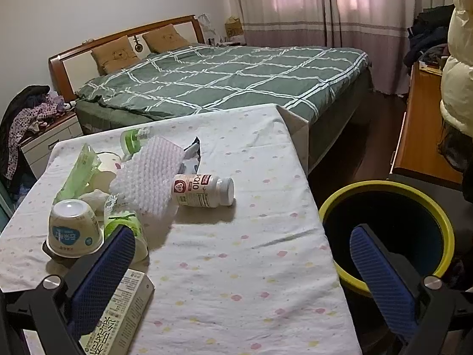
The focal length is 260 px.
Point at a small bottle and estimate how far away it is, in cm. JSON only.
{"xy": [204, 190], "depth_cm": 34.6}
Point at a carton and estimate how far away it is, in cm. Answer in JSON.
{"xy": [119, 322], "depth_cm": 19.5}
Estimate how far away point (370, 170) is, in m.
1.65
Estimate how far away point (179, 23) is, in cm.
284.4
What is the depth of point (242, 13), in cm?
327.4
